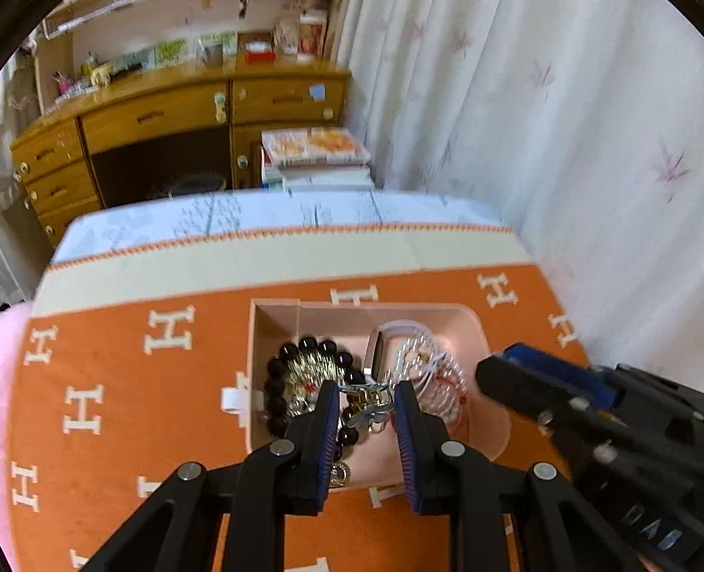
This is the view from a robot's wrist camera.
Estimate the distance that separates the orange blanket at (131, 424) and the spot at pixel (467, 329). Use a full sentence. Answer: The real-world distance between the orange blanket at (131, 424) and the spot at pixel (467, 329) is approximately 29.3 cm.
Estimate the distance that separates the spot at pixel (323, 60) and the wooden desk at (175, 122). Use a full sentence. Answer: The real-world distance between the spot at pixel (323, 60) and the wooden desk at (175, 122) is approximately 54.0 cm.
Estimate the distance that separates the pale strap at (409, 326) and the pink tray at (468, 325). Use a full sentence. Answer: The real-world distance between the pale strap at (409, 326) and the pink tray at (468, 325) is approximately 5.1 cm.
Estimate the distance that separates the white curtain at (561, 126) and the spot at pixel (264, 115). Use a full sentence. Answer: The real-world distance between the white curtain at (561, 126) and the spot at pixel (264, 115) is approximately 78.3 cm.
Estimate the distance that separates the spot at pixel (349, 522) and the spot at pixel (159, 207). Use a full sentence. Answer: The real-world distance between the spot at pixel (349, 522) and the spot at pixel (159, 207) is approximately 41.2 cm.
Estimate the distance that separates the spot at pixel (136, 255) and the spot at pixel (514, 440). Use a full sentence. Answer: The real-world distance between the spot at pixel (136, 255) and the spot at pixel (514, 440) is approximately 43.2 cm.
